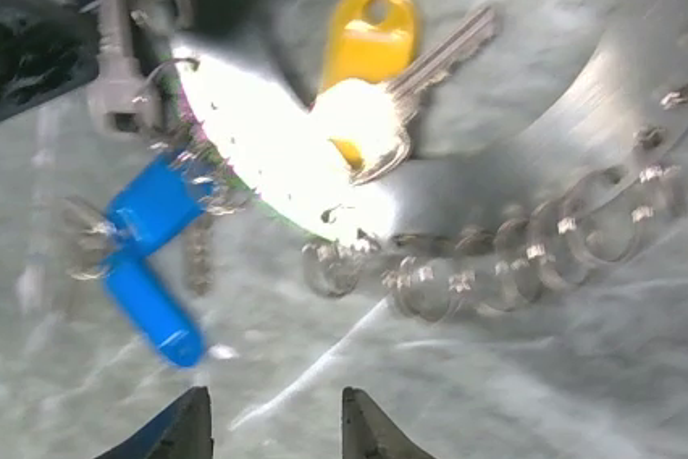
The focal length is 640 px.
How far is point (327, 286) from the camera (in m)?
0.197
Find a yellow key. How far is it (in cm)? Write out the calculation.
Location: (375, 23)
Edges: (328, 33), (416, 47)
Size in pixels = √((416 - 328)² + (47 - 33)²) = 89 px
Actual size ≈ 2.3 cm
Distance = focal length · actual size / size in pixels = 640 · 2.3 / 89 = 16.5 cm
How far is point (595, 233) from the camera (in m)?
0.160
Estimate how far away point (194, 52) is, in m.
0.181
